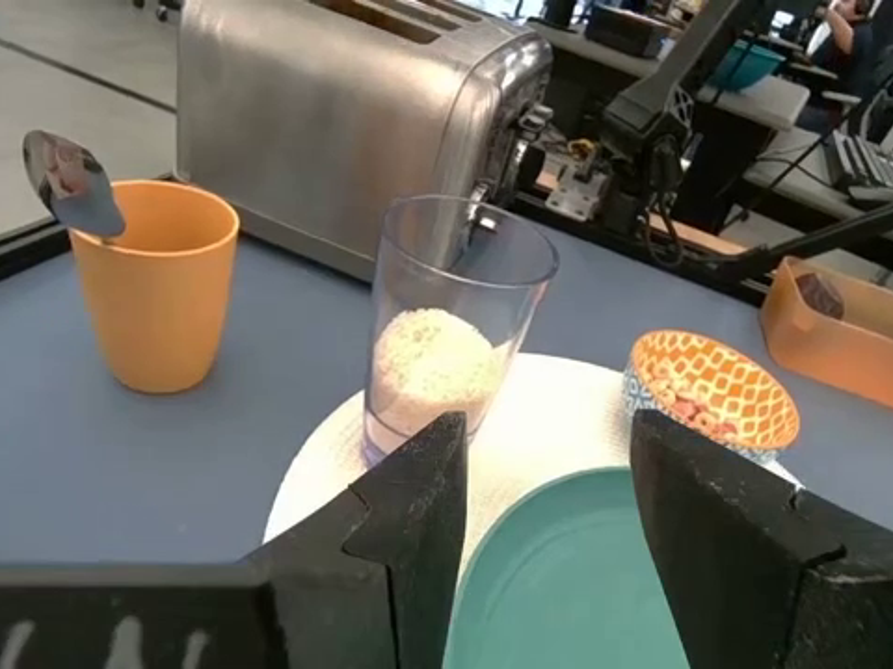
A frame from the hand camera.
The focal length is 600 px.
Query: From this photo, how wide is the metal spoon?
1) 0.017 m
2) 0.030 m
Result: 2
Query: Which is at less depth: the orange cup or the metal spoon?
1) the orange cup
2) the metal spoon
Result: 2
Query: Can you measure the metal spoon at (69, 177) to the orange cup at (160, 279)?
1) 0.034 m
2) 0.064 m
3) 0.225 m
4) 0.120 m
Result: 2
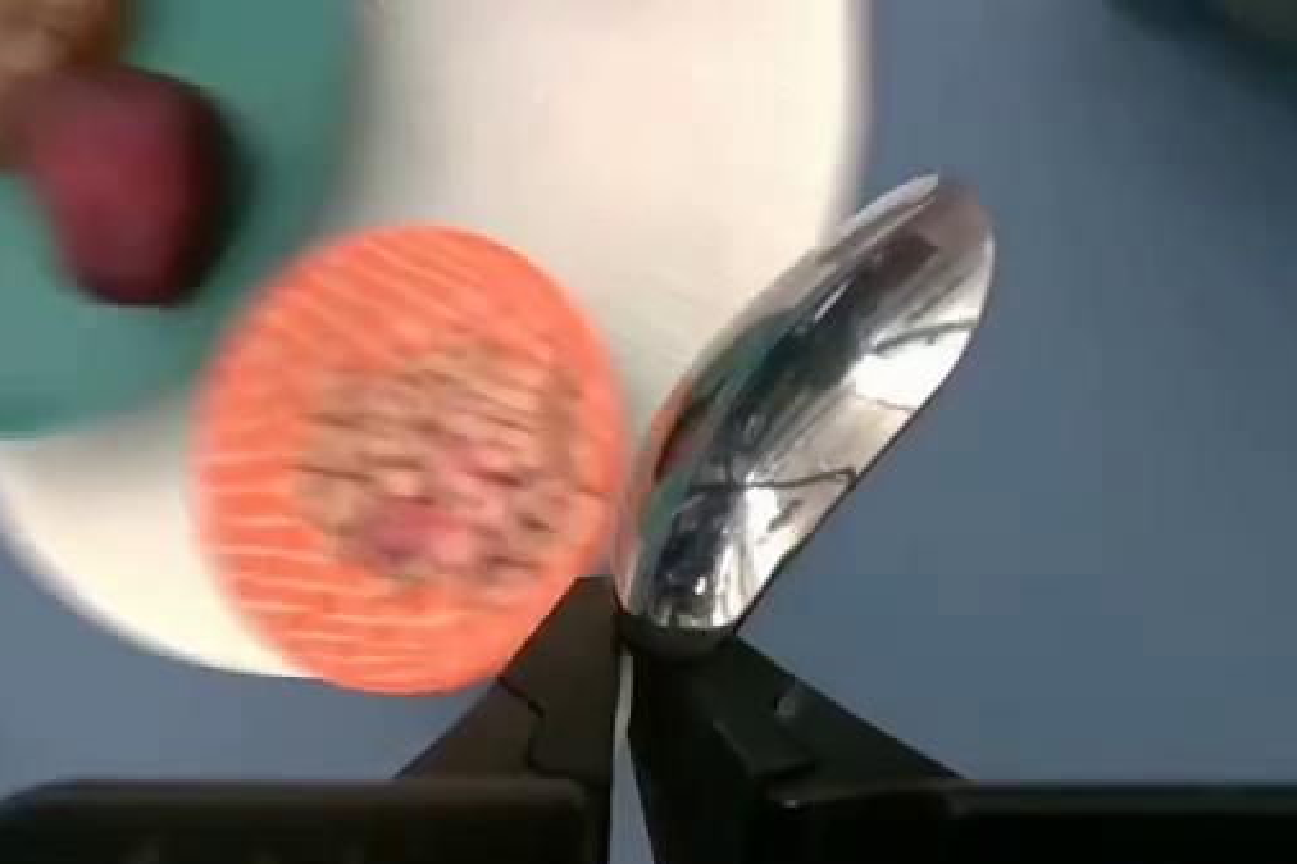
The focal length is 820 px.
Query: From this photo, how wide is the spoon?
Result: 0.020 m
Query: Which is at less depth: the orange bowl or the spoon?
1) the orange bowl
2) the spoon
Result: 2
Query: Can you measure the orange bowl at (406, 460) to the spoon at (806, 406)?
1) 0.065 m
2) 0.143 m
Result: 2
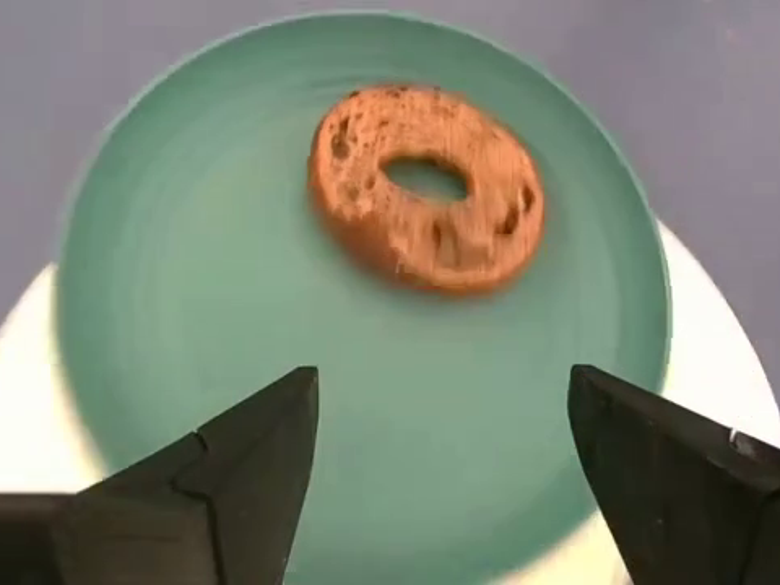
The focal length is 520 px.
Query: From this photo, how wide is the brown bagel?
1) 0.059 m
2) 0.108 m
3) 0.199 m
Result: 2
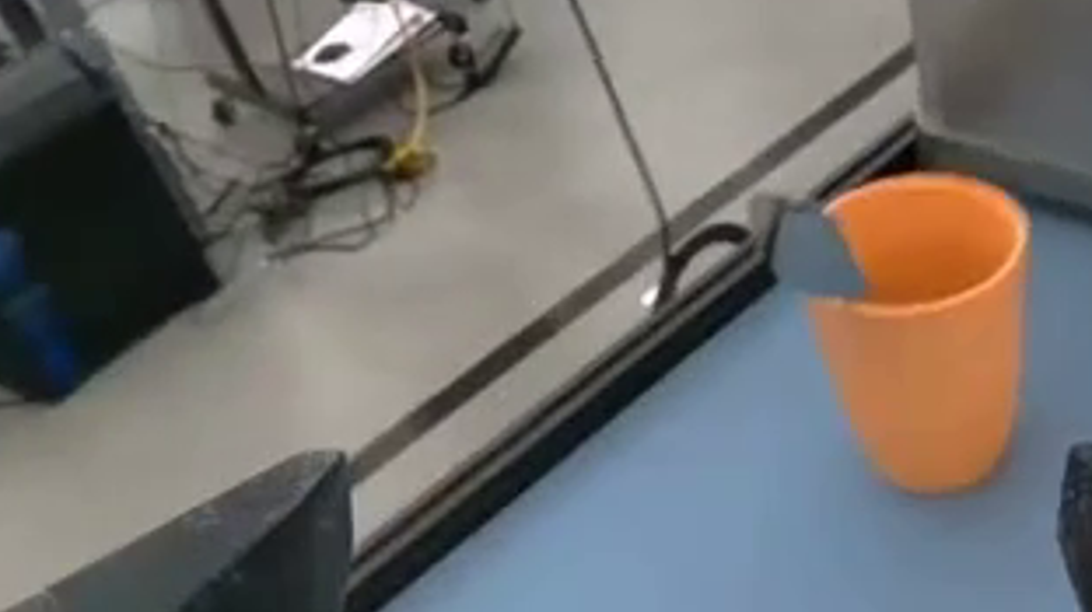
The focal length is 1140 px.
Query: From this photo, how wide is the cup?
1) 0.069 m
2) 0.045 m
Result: 1
